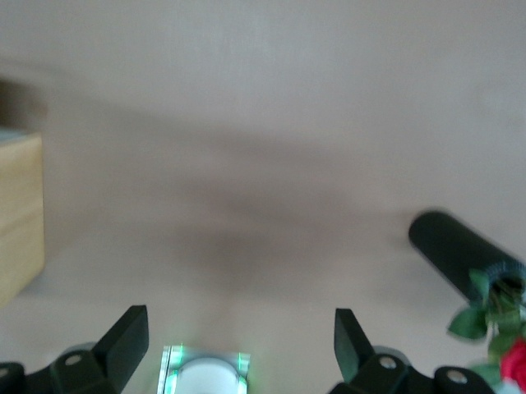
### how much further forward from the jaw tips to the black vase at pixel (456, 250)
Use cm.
Roughly 31.8 cm.

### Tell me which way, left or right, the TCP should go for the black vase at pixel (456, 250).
Going by the photo, right.

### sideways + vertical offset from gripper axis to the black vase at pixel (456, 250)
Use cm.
Move 31.1 cm right and 5.9 cm down.

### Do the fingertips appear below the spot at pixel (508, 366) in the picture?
No.

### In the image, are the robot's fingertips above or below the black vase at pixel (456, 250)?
The robot's fingertips appear below the black vase at pixel (456, 250) in the image.

